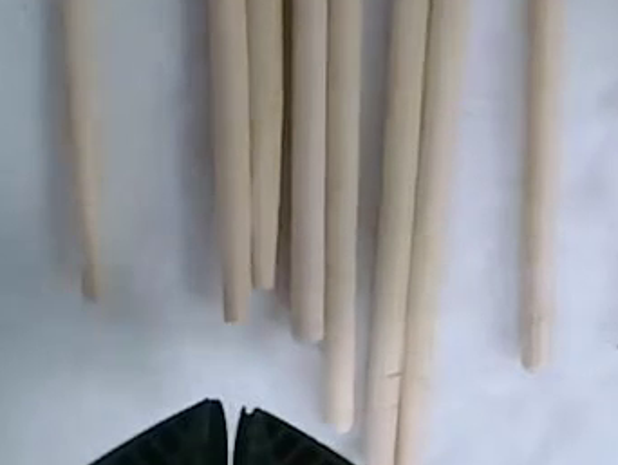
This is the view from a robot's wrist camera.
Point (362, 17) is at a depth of 13.5 cm.
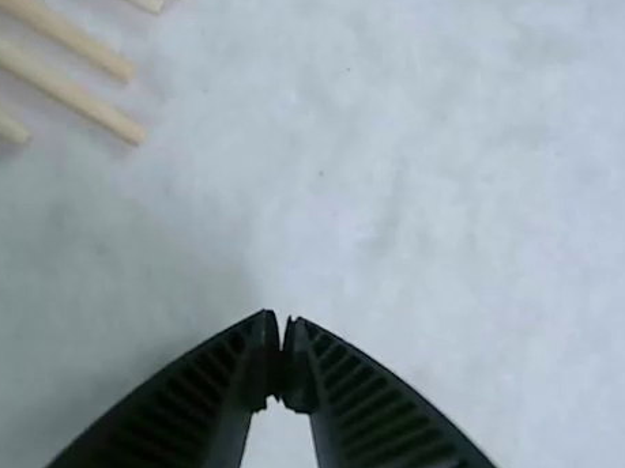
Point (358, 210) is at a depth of 14.6 cm.
